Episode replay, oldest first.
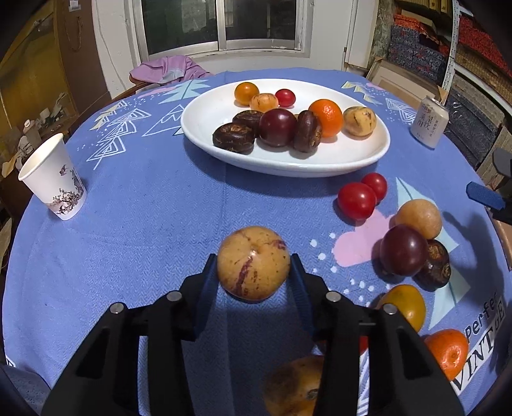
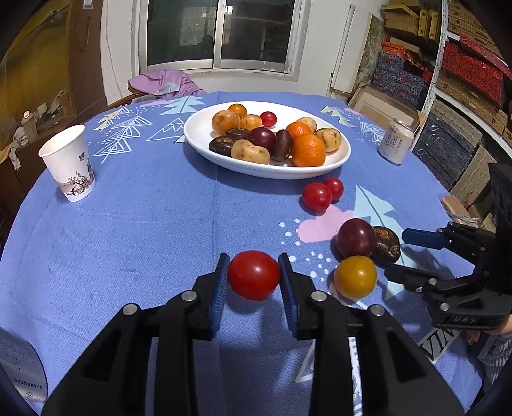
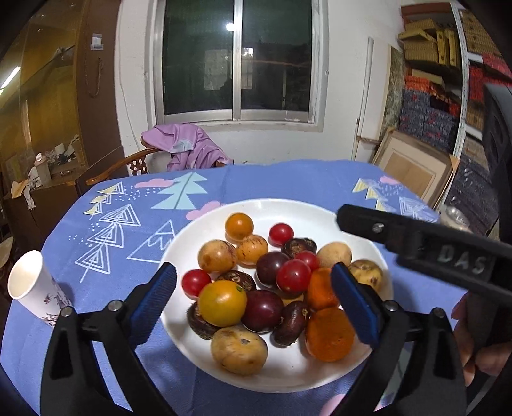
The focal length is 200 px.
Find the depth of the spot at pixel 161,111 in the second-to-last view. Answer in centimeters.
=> 38.1 centimetres
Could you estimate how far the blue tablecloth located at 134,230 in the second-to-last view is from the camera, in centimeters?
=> 16.8 centimetres
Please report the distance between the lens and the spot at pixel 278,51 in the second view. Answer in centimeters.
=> 110.9 centimetres
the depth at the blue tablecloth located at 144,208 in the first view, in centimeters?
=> 16.2 centimetres
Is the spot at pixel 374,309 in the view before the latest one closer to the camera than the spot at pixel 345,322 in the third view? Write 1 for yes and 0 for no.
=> 1
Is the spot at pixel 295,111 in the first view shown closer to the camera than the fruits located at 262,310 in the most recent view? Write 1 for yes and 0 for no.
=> 0
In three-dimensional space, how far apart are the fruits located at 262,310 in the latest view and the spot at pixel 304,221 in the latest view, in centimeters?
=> 16.8 centimetres
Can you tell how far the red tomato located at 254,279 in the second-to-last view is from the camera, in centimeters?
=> 9.9 centimetres
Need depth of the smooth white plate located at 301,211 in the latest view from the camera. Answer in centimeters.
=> 28.9 centimetres
